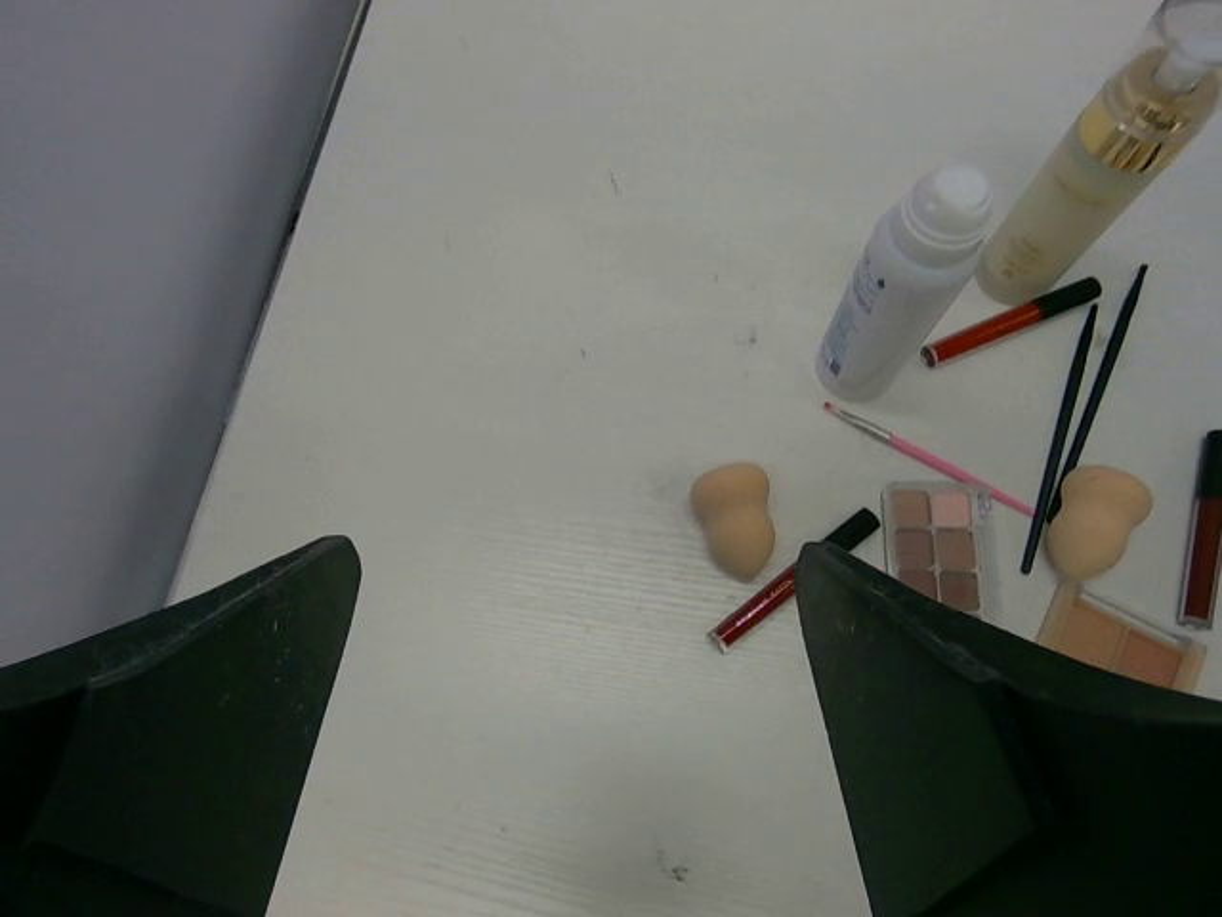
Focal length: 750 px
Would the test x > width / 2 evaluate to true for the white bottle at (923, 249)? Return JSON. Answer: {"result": "yes"}
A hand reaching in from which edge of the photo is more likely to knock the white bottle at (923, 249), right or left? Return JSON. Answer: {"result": "right"}
